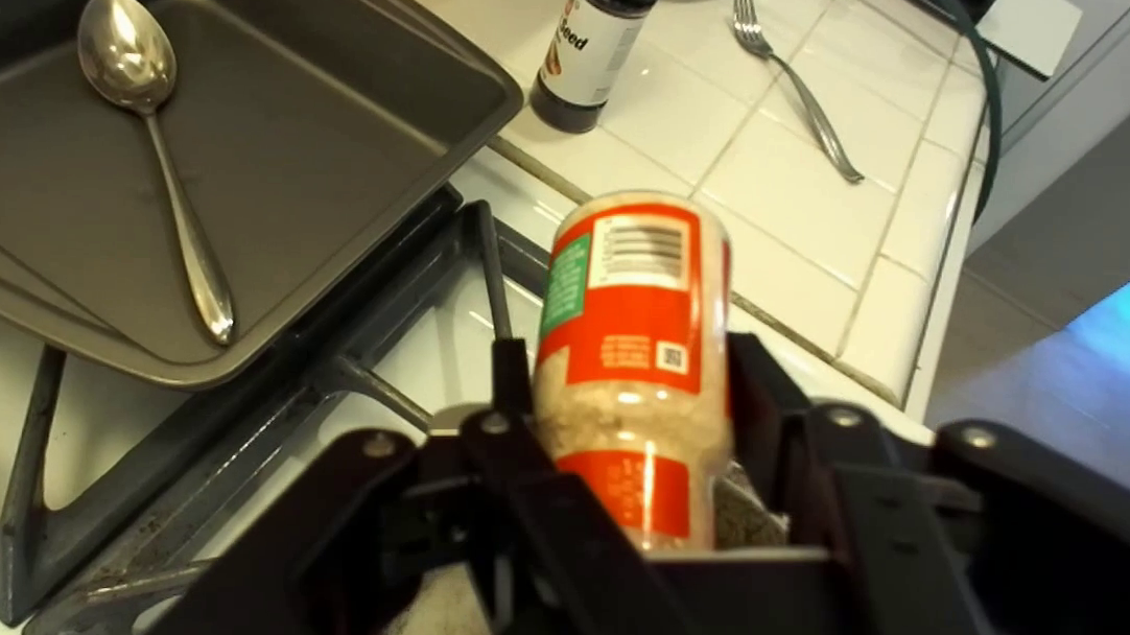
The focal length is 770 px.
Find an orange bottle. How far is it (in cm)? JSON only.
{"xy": [630, 325], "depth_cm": 14.6}
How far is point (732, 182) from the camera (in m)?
0.472
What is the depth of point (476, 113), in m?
0.371
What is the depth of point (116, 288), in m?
0.298
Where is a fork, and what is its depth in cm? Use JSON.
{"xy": [804, 96], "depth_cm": 53.8}
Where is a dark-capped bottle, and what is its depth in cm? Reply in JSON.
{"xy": [594, 39], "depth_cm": 40.7}
